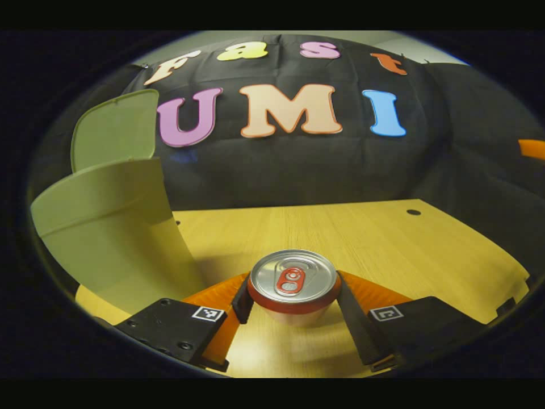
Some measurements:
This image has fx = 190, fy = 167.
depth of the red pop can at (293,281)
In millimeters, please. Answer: 114 mm.
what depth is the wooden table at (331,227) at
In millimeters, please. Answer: 474 mm.
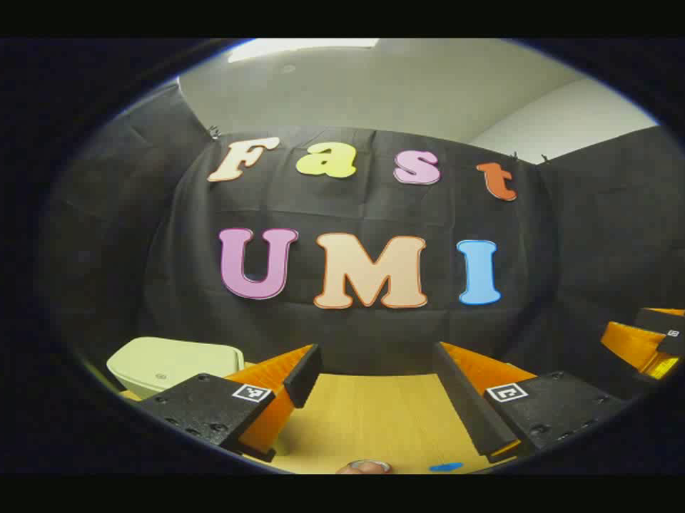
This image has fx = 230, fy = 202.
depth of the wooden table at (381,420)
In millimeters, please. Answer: 422 mm.
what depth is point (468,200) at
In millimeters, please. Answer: 627 mm.
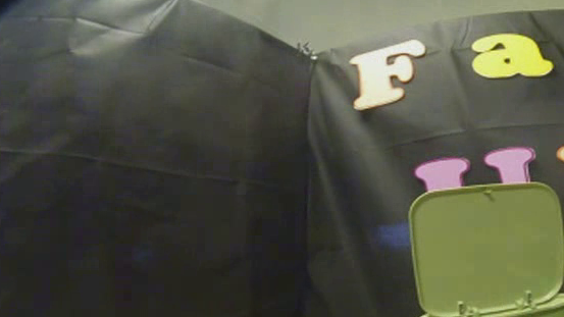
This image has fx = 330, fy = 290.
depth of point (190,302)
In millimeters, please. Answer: 556 mm.
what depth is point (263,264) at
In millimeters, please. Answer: 747 mm.
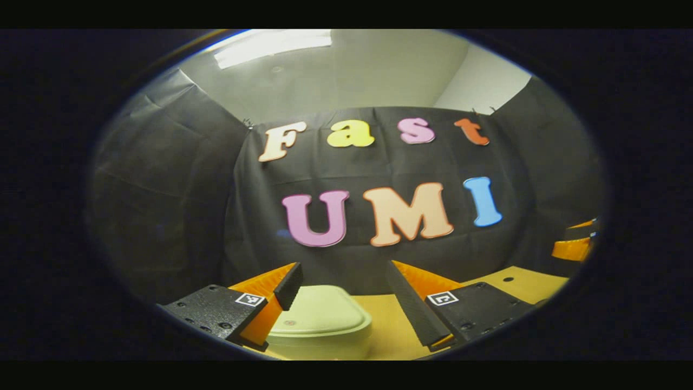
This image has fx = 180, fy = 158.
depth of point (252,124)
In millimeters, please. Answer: 1113 mm.
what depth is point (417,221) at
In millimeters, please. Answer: 627 mm.
